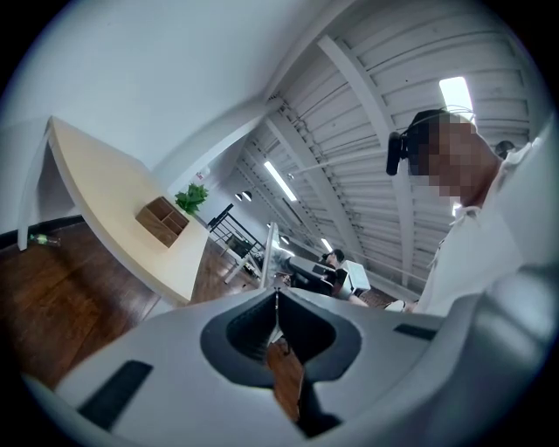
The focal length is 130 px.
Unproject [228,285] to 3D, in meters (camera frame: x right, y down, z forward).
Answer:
(-1.075, 1.314, 2.598)

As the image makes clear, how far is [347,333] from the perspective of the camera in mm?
48

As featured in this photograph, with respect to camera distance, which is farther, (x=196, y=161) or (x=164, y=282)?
(x=196, y=161)

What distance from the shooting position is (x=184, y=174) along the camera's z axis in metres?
1.466

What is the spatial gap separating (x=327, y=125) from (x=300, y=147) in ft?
2.360

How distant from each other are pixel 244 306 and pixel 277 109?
9.393 ft

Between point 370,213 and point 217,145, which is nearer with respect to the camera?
point 217,145

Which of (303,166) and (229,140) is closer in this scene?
(229,140)

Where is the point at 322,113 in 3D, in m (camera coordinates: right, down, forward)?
(0.690, -1.736, 1.648)

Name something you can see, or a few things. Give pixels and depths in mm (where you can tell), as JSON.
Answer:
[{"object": "green leafy plant", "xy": [192, 197], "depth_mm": 748}, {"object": "brown wooden compartment box", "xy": [162, 219]}]

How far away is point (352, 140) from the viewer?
1.696 m

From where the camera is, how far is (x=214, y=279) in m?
2.371

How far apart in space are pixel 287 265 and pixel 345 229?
340.0 centimetres

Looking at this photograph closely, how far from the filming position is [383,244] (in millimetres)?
2854

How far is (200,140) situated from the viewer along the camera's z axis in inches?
53.40

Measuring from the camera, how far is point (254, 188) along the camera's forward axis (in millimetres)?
4492

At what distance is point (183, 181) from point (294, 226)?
358.3 cm

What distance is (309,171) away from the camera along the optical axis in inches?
102.31
